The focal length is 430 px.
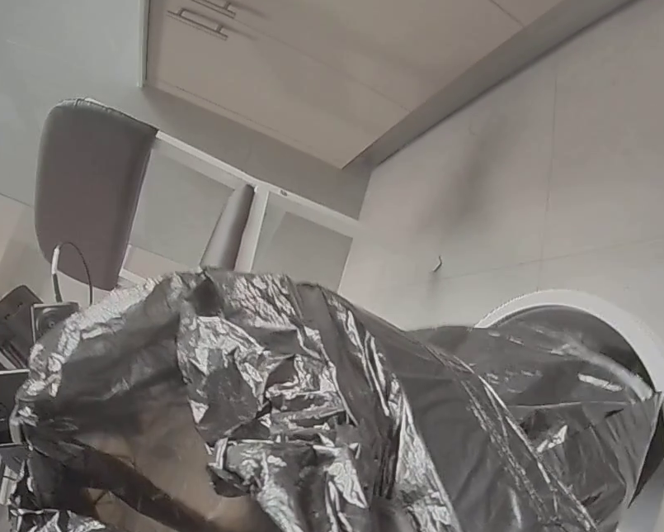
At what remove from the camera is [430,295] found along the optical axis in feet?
2.848

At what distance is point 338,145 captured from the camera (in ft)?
4.145

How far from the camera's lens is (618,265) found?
48.9 centimetres

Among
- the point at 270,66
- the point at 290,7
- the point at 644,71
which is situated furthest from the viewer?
the point at 270,66

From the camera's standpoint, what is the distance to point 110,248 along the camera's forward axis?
0.789m

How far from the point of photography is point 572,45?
0.707 metres

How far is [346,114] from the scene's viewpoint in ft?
3.594

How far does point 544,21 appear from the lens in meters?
0.698

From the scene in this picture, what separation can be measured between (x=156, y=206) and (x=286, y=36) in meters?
0.582

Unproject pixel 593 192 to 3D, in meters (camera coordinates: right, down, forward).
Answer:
(0.387, -0.112, 0.566)

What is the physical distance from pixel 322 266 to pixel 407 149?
0.440 metres

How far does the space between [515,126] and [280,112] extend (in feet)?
2.129

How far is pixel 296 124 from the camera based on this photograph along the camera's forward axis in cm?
120.9

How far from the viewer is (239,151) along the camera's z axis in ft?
4.144

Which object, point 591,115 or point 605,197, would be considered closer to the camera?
point 605,197

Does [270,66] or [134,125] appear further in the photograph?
[270,66]

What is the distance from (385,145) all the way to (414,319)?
0.629 meters

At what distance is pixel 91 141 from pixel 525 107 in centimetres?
81.7

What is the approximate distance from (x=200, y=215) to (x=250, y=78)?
402mm

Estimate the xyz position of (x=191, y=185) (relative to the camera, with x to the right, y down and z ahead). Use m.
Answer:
(-0.404, -0.232, 1.191)

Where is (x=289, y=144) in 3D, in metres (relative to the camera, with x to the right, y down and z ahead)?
(-0.136, -0.383, 1.328)

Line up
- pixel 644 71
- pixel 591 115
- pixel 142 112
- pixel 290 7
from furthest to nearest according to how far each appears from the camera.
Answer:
pixel 142 112 → pixel 290 7 → pixel 591 115 → pixel 644 71

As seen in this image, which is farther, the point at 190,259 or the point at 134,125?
the point at 190,259
